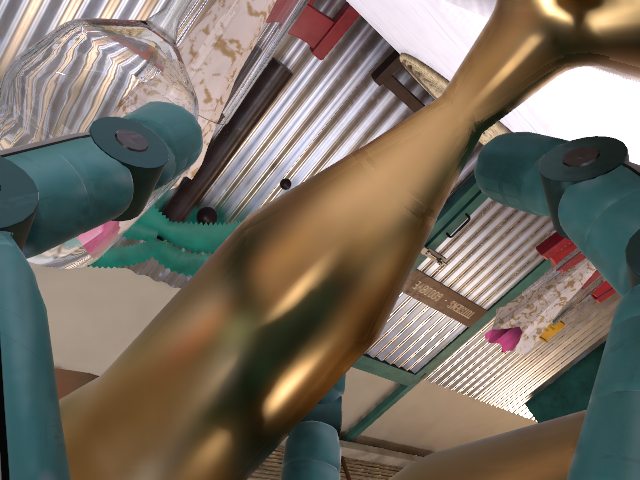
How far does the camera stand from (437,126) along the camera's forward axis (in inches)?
3.73

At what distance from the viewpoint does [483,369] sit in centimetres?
304.0

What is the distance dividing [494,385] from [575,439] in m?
3.460

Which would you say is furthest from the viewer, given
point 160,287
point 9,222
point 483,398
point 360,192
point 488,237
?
point 483,398

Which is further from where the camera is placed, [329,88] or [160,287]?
[160,287]

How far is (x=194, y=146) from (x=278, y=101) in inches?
60.38

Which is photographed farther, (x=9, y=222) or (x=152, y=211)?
(x=152, y=211)

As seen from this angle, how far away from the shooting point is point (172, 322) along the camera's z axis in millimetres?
109

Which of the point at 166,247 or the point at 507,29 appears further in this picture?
the point at 166,247

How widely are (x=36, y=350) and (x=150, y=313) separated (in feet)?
6.746

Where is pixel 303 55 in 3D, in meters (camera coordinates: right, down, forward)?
(-0.053, -0.596, 1.497)

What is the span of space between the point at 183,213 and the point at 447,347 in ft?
5.715

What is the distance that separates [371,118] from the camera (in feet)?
5.615

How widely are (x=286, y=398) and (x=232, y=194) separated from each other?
5.534 feet

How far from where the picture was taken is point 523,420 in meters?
3.747

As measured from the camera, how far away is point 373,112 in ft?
5.592

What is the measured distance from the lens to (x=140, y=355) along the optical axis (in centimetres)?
11.4

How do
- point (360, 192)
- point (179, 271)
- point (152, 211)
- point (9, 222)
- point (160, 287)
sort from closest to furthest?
point (9, 222) → point (360, 192) → point (152, 211) → point (179, 271) → point (160, 287)

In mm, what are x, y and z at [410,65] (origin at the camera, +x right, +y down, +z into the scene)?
(112, -216, 573)

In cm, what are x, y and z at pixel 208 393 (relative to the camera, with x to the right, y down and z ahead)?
(-2.5, 3.4, 10.2)

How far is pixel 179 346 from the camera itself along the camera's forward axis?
105 mm

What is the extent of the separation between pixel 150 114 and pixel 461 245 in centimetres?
219.9

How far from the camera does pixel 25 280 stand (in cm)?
6.6
